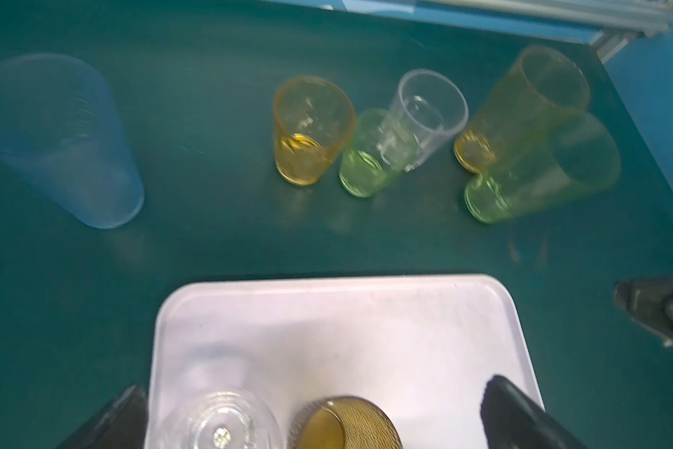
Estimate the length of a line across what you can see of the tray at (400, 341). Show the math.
Actual span: about 38.3 cm
Edges: (151, 372), (533, 372)
Span in pixels = 533 - 151 = 382 px
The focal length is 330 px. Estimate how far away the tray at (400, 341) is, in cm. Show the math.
Distance from the camera = focal length * actual span / span in pixels = 330 * 38.3 / 382 = 33.1 cm
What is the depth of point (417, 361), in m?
0.340
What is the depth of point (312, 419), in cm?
21.9
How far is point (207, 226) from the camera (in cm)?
34.9
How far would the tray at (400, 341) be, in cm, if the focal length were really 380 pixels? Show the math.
Distance from the camera = focal length * actual span / span in pixels = 380 * 38.3 / 382 = 38.1 cm
